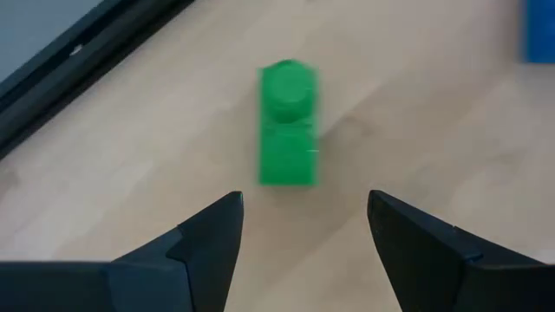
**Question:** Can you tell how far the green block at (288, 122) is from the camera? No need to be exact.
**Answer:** 134 millimeters

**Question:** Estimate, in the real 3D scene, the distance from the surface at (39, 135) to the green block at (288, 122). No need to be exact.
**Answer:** 141 millimeters

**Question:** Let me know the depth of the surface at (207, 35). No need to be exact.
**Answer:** 161 millimeters

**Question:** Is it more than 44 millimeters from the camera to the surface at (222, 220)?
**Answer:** Yes

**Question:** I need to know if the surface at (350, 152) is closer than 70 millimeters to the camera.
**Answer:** No

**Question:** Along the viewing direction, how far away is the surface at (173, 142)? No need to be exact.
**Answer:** 158 millimeters

